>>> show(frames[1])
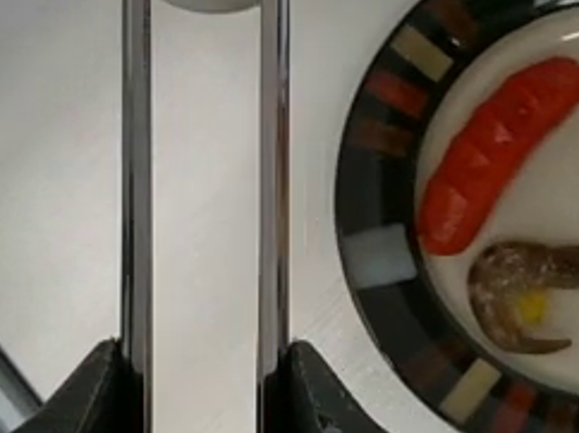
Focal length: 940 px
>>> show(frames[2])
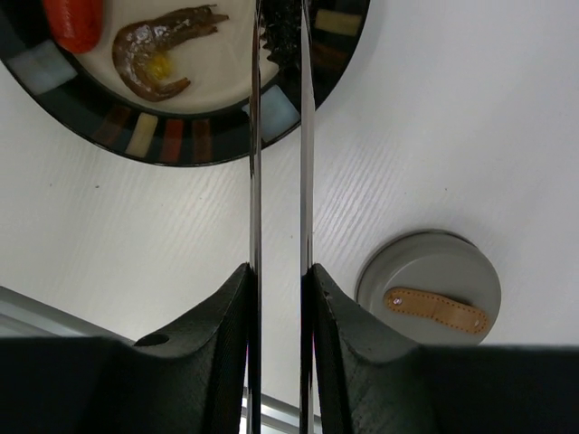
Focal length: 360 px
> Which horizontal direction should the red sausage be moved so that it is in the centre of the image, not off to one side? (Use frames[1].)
left
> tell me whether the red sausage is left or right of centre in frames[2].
left
